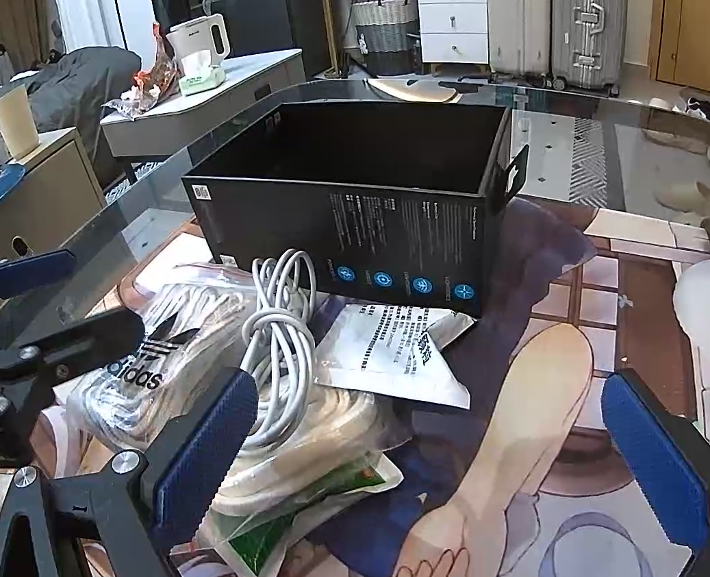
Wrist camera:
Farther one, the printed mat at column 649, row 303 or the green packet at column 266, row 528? Depth comparison of the printed mat at column 649, row 303 and the green packet at column 266, row 528: the farther is the printed mat.
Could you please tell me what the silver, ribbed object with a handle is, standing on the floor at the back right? A suitcase.
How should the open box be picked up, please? Grip one of its side walls.
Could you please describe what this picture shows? A gripper with blue pads reaches over a table with an illustrated mat, where an open black box sits behind several bagged items and a coiled cable, with a furnished room in the background.
